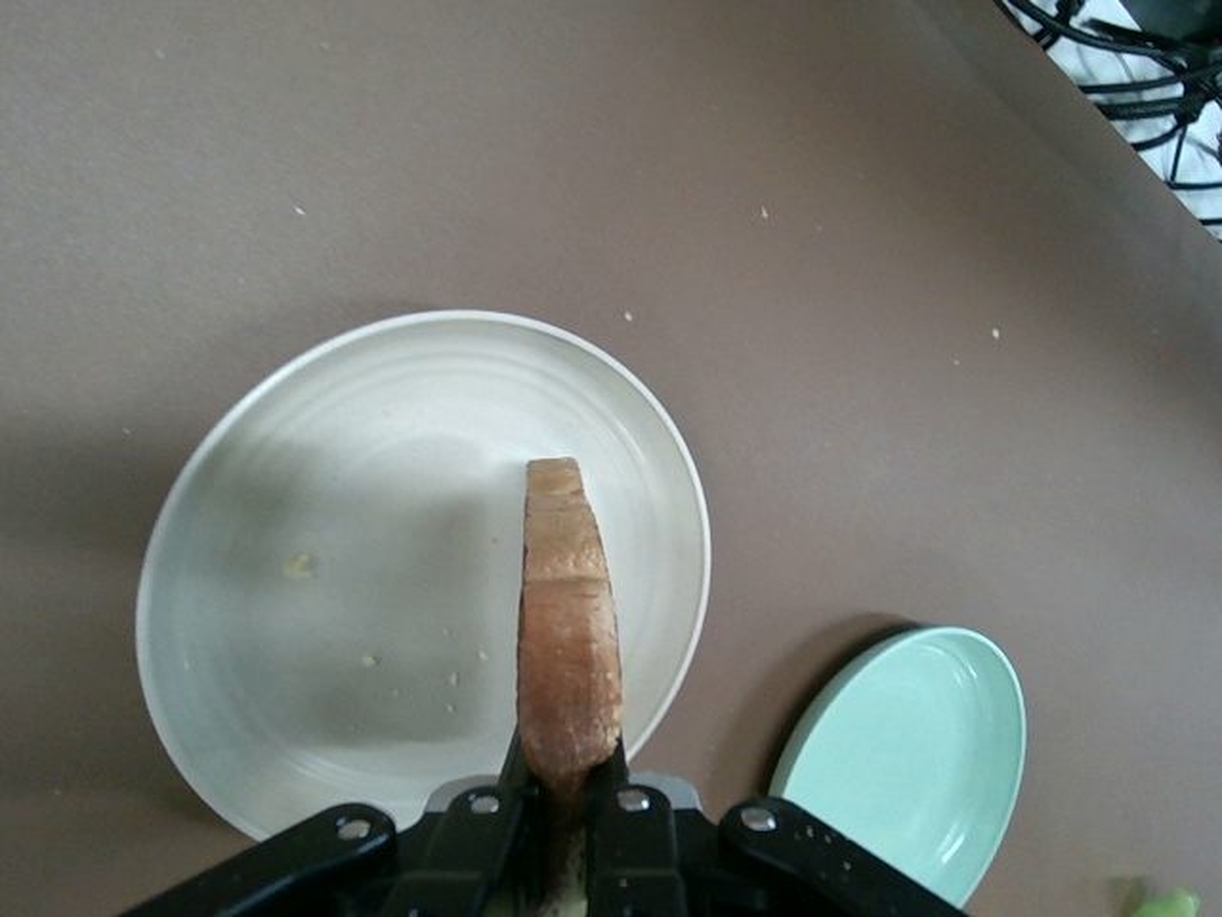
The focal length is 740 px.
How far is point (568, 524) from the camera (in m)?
0.165
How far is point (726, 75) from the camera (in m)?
0.309
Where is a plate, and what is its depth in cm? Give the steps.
Position in the image: (333, 574)
Opposite edges: (139, 652), (698, 477)
Apparent size = √((698 − 139)² + (652 − 477)²) = 586 px
True size ≈ 20.0 cm
Distance = focal length × true size / apparent size = 740 × 20.0 / 586 = 25.3 cm
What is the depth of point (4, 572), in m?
0.215
